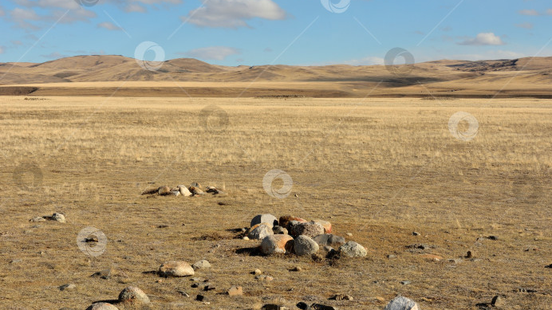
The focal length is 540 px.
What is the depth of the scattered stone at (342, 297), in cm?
798.8
